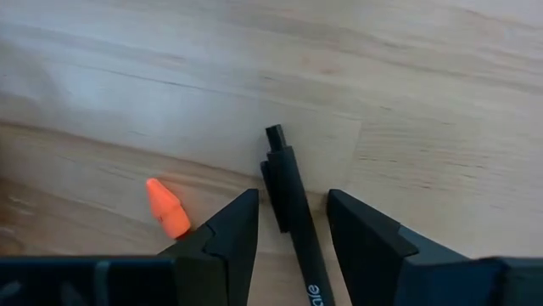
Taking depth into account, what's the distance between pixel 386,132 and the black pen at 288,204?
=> It comes to 45 mm.
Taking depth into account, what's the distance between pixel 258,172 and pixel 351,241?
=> It comes to 43 mm.
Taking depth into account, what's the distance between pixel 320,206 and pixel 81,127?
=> It comes to 102 mm.
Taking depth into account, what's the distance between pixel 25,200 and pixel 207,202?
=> It comes to 81 mm.
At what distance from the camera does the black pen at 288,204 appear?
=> I'd say 105 mm.
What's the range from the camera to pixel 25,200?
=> Looks like 118 mm.
